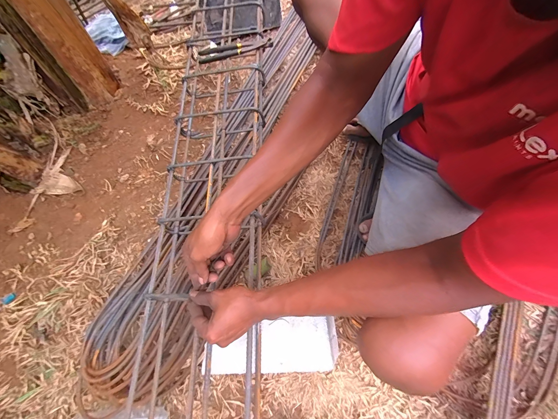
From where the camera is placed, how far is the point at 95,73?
33.35 inches

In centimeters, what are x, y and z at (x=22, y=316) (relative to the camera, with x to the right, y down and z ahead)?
(-75.3, 31.4, 72.3)

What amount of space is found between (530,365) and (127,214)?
1169mm

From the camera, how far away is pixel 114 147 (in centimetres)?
87.6

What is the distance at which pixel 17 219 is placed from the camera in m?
0.801

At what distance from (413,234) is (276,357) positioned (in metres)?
0.330

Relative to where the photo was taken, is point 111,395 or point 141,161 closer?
point 111,395

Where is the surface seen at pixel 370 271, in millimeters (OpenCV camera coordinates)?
(114, 77, 305)

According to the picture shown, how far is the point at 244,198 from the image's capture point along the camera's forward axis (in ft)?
1.231

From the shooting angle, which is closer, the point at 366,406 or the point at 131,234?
the point at 366,406

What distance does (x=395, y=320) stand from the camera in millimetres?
304

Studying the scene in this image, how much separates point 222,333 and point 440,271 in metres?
0.315

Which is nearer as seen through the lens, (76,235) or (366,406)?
(366,406)

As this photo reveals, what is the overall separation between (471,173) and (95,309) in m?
0.962

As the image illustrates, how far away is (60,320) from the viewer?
74.2 cm

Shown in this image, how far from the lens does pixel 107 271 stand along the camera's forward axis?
2.520ft

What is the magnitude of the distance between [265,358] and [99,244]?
2.060 feet

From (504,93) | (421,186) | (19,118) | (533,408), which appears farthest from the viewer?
(19,118)

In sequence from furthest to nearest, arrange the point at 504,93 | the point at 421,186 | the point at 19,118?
the point at 19,118 → the point at 421,186 → the point at 504,93

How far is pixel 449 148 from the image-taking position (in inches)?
12.44

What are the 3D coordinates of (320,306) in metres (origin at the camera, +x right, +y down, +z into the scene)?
(0.056, 0.131, 0.334)

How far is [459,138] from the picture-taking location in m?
0.280

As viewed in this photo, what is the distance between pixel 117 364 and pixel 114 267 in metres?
0.280
